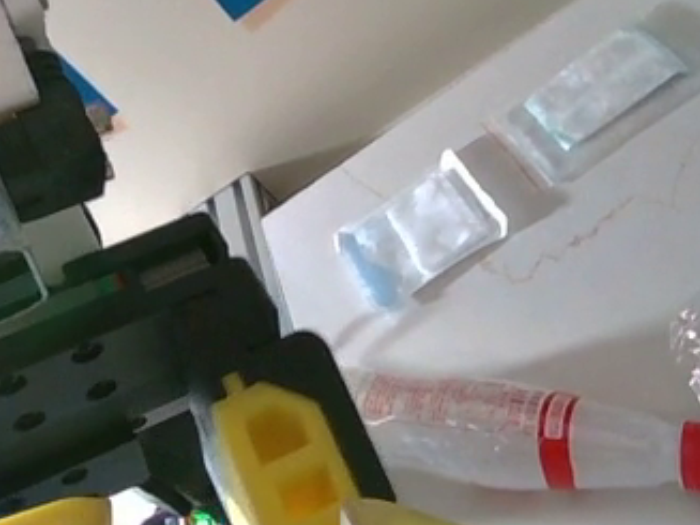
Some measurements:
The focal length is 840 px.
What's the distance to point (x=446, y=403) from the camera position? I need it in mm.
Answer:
445 millimeters
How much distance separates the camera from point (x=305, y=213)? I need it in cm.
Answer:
68.2 centimeters
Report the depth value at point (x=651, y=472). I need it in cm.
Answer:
40.3 centimeters
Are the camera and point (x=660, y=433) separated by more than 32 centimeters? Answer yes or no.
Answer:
yes
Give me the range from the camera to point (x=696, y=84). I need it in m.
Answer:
0.549 meters
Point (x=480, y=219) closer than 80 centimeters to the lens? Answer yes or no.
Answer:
yes
